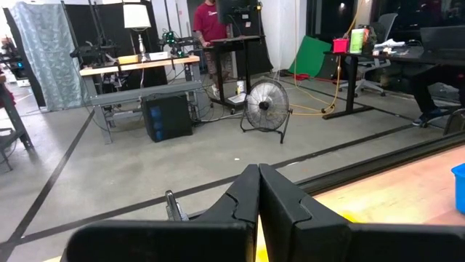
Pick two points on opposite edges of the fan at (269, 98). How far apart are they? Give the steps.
Actual size ≈ 51.2 cm
Edges: (261, 130), (275, 80)
Size in the image = √((275 − 261)² + (130 − 80)²) = 52 px
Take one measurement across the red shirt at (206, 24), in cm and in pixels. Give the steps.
Actual size ≈ 31.4 cm
Edges: (195, 30), (217, 19)
Size in the image = √((217 − 195)² + (30 − 19)²) = 25 px
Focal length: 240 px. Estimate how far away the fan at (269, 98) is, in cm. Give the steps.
Distance = focal length × actual size ÷ size in the image = 240 × 51.2 ÷ 52 = 236.3 cm
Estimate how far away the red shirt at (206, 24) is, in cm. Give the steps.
Distance = focal length × actual size ÷ size in the image = 240 × 31.4 ÷ 25 = 301.4 cm
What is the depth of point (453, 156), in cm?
41.3
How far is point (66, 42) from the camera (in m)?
3.500
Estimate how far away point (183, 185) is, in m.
1.797
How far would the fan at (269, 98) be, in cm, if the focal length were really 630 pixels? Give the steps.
Distance = focal length × actual size ÷ size in the image = 630 × 51.2 ÷ 52 = 620.3 cm
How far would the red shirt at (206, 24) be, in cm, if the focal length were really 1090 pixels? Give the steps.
Distance = focal length × actual size ÷ size in the image = 1090 × 31.4 ÷ 25 = 1369.0 cm
